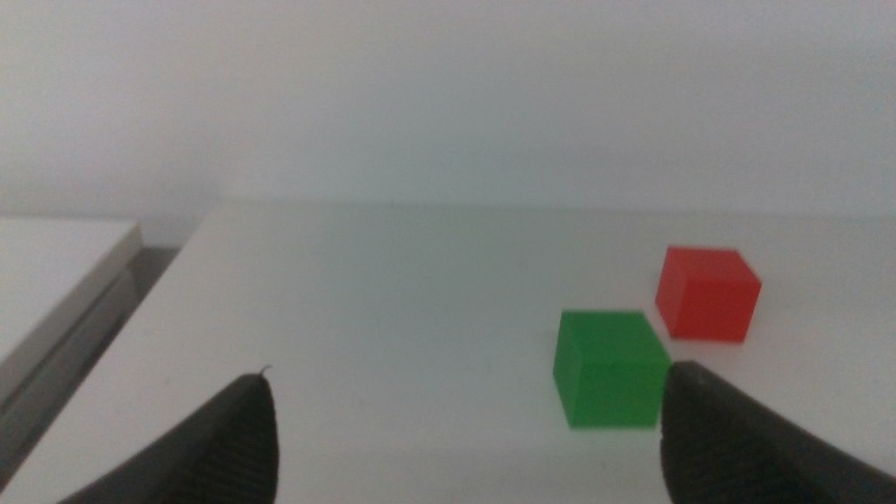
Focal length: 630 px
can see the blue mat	NO
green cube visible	YES
